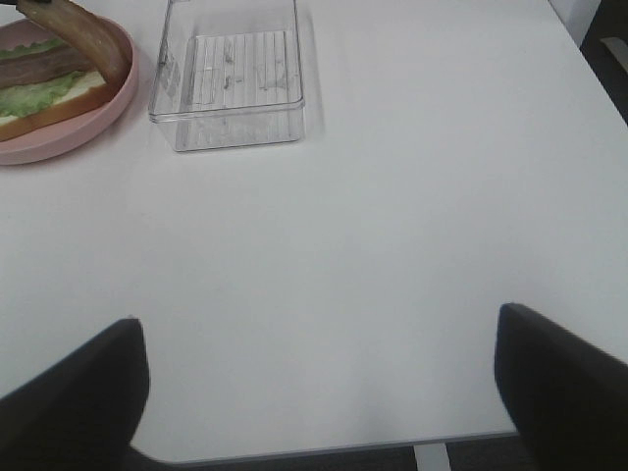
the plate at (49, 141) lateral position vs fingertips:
Left: 8.8 inches.
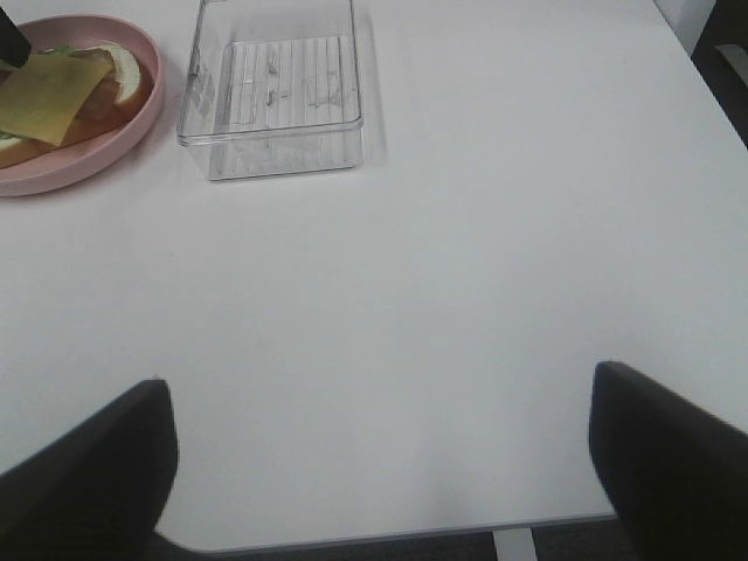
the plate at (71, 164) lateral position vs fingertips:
Left: 8.4 inches.
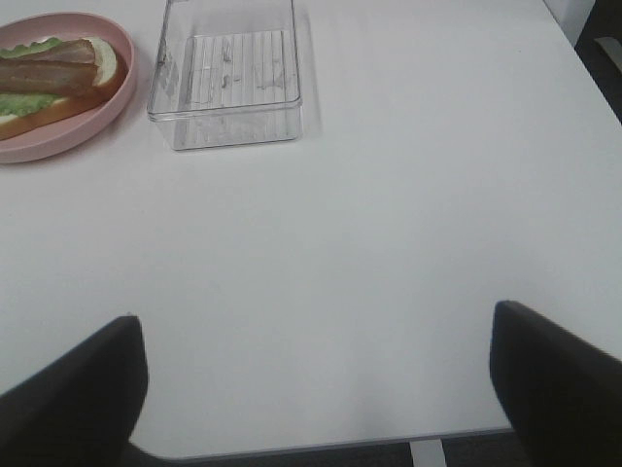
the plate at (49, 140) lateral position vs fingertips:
Left: 8.8 inches.
